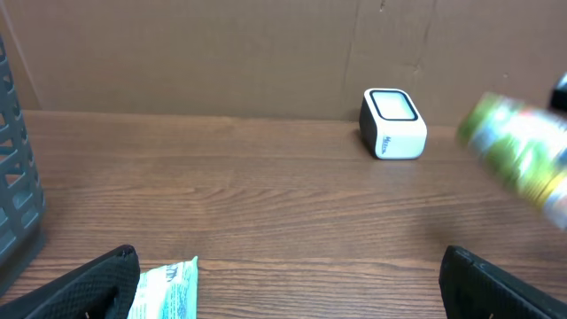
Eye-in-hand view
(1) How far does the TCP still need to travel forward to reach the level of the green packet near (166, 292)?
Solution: Around 8.8 centimeters to go.
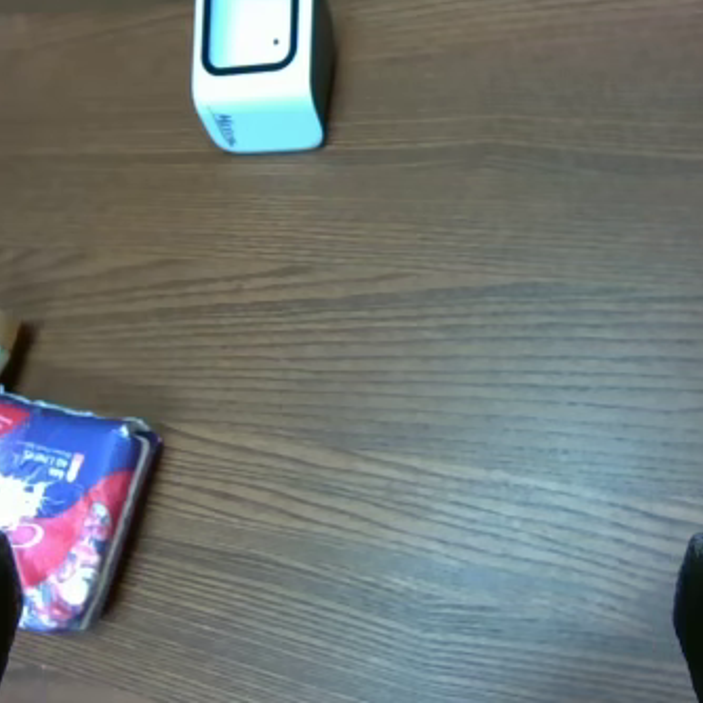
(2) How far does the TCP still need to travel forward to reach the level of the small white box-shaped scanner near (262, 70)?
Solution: Around 42.0 centimeters to go.
